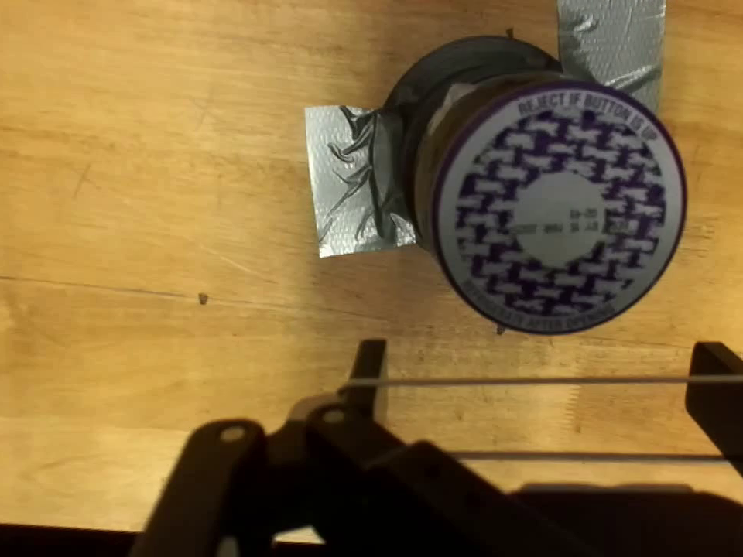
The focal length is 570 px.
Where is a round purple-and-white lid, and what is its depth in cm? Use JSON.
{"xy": [559, 217], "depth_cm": 14.2}
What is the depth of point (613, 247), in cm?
14.5
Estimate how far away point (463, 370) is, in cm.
31.0
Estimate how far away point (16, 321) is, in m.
0.29
